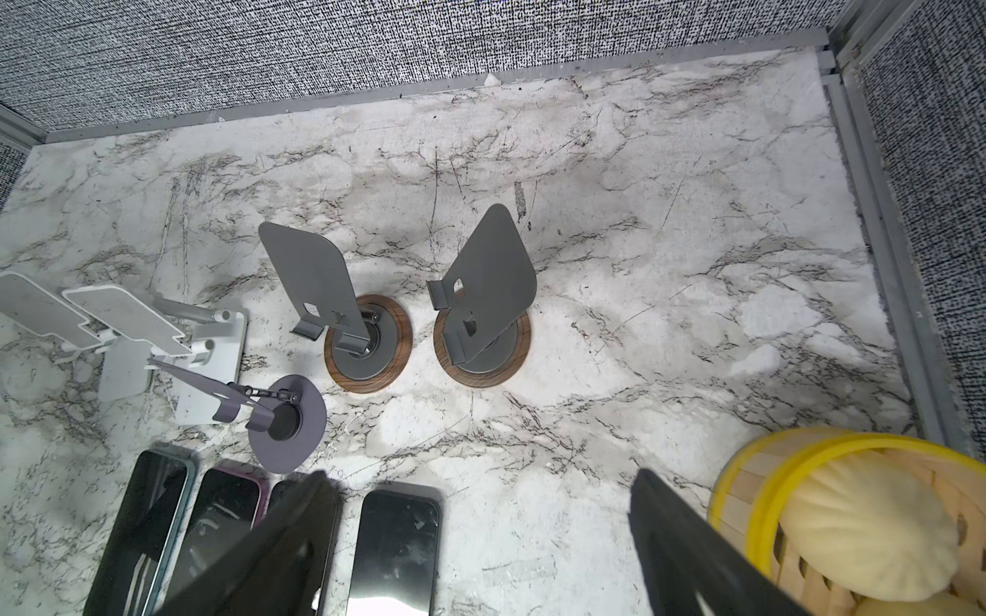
Prompt: For the next grasp on the white phone stands at (127, 314), shift left or shift right?
Response: Left for the white phone stands at (127, 314).

Prompt: Based on this wrist cam shot, is the purple stand at (288, 421) left of where the TCP is now? (yes/no)
Response: Yes

Prompt: What's the along-axis gap between the gripper tips and the white phone stands at (127, 314)? A rough figure will do.
Response: 19 centimetres or so.

Prompt: Along the approach direction, how far is the purple stand at (288, 421) past the fingertips? A rough figure will do.
Response: Looks like 19 centimetres.

